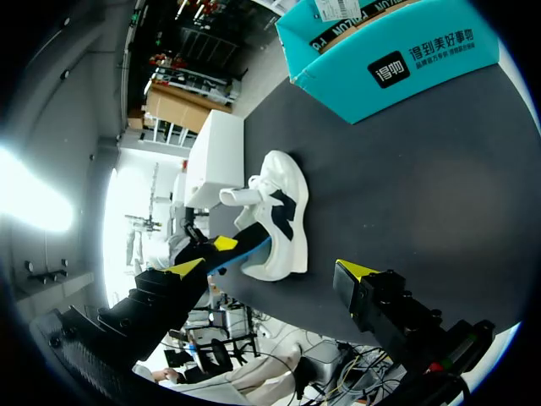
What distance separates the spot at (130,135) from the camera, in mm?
The spot at (130,135) sits about 3749 mm away.

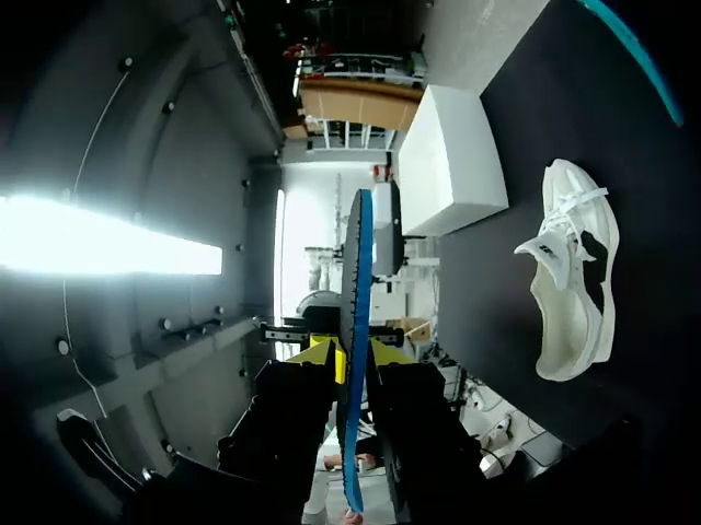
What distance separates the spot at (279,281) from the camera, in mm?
The spot at (279,281) sits about 4585 mm away.

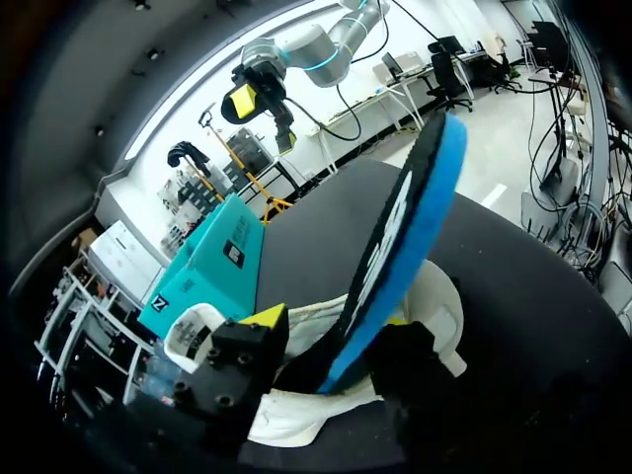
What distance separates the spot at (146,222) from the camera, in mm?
The spot at (146,222) sits about 2695 mm away.

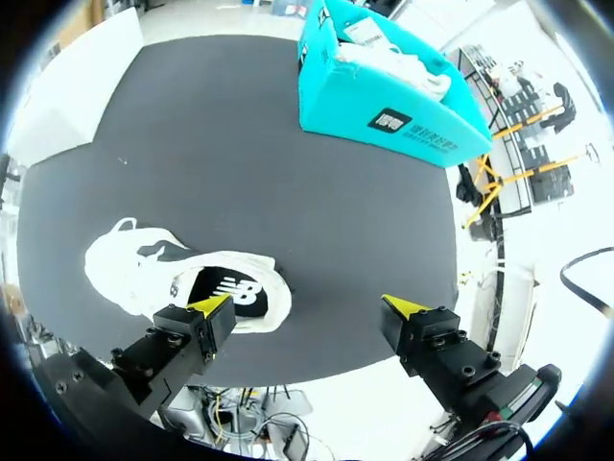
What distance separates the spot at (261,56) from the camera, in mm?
The spot at (261,56) sits about 304 mm away.

